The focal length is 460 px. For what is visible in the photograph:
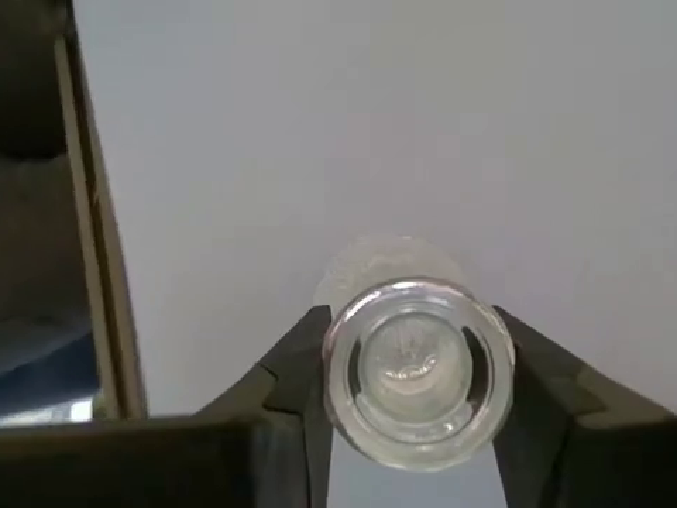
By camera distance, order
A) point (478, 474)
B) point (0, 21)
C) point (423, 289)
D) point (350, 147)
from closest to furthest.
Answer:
point (423, 289), point (478, 474), point (350, 147), point (0, 21)

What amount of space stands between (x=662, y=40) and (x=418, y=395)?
251 millimetres

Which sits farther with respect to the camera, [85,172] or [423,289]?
[85,172]

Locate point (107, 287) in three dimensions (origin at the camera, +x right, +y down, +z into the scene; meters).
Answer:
(-0.124, 0.018, 0.256)

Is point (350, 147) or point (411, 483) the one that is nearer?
point (411, 483)

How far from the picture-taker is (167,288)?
246mm

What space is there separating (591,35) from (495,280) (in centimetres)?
13.8

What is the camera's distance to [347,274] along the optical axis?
9.12 inches

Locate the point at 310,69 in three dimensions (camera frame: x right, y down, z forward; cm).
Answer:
(-1.4, -9.9, 24.9)

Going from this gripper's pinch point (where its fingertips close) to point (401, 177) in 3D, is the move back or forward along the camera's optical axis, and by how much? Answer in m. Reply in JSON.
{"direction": "forward", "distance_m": 0.127}

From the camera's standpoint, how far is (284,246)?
0.240 meters

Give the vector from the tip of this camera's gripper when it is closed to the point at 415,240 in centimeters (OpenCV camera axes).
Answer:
(2.2, -2.6, 12.2)

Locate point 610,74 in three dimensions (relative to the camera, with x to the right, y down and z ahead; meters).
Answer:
(0.140, -0.093, 0.226)

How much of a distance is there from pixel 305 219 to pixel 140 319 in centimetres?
10.1

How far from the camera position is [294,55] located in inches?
9.89

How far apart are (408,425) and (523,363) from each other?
22mm

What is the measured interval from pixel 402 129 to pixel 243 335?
5.29 inches

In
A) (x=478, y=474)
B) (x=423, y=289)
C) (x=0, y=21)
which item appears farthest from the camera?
(x=0, y=21)

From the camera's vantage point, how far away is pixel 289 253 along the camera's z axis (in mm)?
239

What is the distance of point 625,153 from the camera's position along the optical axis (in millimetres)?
221

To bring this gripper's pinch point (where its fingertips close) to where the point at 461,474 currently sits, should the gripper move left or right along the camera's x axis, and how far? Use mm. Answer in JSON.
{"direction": "right", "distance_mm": 42}

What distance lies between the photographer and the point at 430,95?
23.8 cm

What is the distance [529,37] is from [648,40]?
0.197 ft

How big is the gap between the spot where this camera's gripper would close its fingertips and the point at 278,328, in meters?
0.137

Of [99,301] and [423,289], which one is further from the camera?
[99,301]

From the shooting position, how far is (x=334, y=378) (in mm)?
71

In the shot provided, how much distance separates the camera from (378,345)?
0.080 meters
